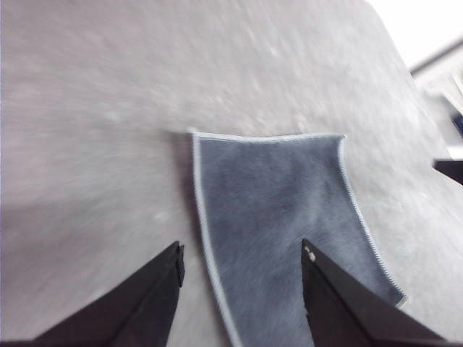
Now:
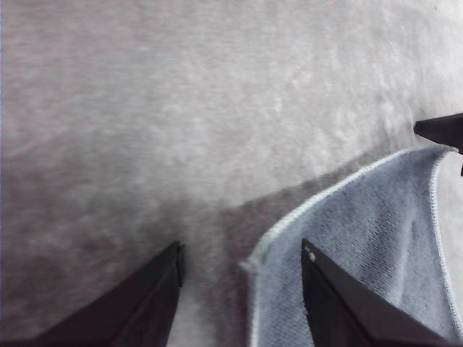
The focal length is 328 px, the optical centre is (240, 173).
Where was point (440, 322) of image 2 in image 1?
[362, 257]
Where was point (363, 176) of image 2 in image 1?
[278, 142]
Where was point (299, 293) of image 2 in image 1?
[231, 183]
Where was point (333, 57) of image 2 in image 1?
[255, 85]
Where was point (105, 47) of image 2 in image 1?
[134, 61]
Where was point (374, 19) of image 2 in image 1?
[287, 72]
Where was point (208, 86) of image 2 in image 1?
[179, 82]
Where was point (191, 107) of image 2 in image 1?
[170, 88]
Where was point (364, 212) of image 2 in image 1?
[282, 164]
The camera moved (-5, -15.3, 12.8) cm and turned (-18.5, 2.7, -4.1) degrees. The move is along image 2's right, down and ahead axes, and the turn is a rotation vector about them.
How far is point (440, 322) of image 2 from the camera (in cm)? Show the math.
In image 1: (362, 257)
Lens distortion: small
Without the rotation = (362, 257) rotated by (18.5, -2.7, 4.1) degrees = (339, 156)
Disparity in y = 156 - 322 = -166 px
Pixels from centre = 156 - 173 = -17 px
Depth = (focal length * move down - pixels from centre * move ahead) / disparity = (328 * (-15.3) - (-17) * 12.8) / (-166) = (-5018.4 - (-217.6)) / (-166) = -4800.8 / (-166) = 28.9 cm
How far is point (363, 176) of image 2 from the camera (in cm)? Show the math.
In image 1: (278, 142)
Lens distortion: small
Without the rotation = (278, 142) rotated by (18.5, -2.7, 4.1) degrees = (271, 31)
Disparity in y = 31 - 176 = -145 px
Pixels from centre = 31 - 173 = -142 px
Depth = (focal length * move down - pixels from centre * move ahead) / disparity = (328 * (-15.3) - (-142) * 12.8) / (-145) = (-5018.4 - (-1817.6)) / (-145) = -3200.8 / (-145) = 22.1 cm
